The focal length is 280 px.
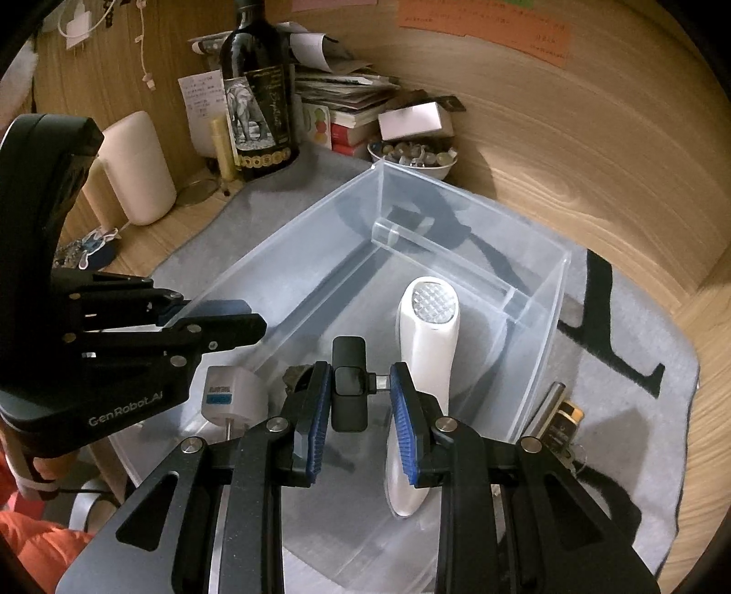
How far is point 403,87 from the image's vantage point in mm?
292

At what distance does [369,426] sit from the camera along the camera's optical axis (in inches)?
6.48

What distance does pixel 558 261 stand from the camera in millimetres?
159

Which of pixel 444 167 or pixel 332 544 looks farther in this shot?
pixel 444 167

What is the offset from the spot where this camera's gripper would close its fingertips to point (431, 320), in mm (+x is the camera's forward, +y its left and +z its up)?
(37, -43, 27)

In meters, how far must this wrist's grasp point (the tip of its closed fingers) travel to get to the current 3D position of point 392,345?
0.072

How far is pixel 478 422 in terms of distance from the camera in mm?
163

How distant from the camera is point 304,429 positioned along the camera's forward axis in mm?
77

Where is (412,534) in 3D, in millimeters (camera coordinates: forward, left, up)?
(122, -32, -135)

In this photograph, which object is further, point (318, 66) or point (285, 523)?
point (318, 66)

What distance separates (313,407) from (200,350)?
0.066 metres

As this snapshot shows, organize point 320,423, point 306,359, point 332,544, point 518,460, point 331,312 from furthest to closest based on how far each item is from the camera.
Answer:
point 331,312
point 306,359
point 332,544
point 320,423
point 518,460

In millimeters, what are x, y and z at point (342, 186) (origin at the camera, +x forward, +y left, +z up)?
(186, 11, 82)

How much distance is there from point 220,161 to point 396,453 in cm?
40.5

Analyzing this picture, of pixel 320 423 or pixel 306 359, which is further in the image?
pixel 306 359

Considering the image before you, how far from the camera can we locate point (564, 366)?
18.5 centimetres

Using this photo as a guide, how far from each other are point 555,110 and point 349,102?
23.8cm

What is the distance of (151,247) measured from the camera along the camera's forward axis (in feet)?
0.905

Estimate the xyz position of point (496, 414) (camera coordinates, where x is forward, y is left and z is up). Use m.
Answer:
(0.166, -0.095, -0.076)

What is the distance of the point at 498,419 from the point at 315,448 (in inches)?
5.71

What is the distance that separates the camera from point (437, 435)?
0.246 ft

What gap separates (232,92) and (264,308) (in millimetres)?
222

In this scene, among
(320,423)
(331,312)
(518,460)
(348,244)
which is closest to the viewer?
(518,460)

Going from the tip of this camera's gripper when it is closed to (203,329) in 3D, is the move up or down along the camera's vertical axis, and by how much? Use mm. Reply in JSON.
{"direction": "up", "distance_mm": 24}

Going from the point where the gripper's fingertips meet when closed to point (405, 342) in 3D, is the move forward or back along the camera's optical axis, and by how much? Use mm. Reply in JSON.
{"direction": "forward", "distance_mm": 38}

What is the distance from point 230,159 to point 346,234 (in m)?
0.249

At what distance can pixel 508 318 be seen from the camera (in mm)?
211
